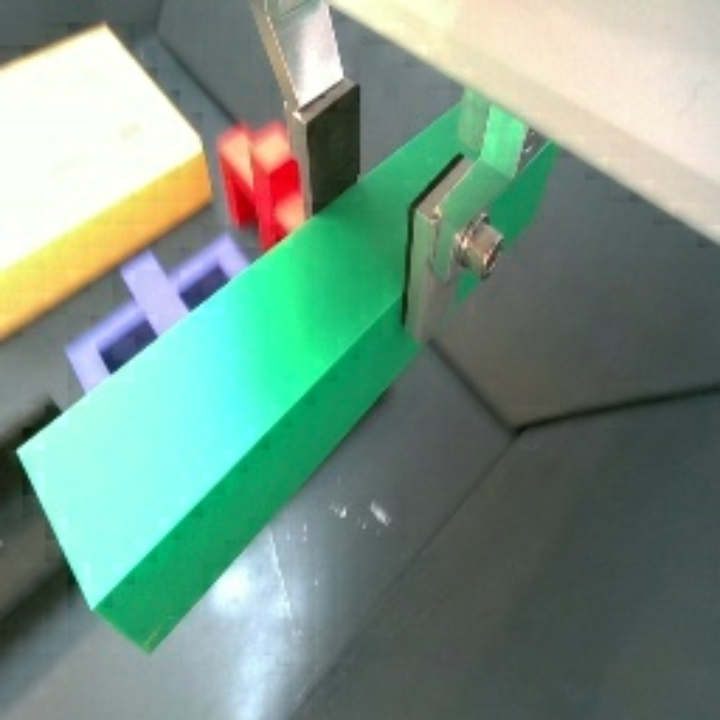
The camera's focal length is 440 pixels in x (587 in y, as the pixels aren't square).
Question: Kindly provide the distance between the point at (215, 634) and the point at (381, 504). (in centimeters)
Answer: about 13.6 centimetres

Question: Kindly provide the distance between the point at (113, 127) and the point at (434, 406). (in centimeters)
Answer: about 38.6 centimetres

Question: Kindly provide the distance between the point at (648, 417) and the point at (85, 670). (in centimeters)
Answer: about 40.1 centimetres

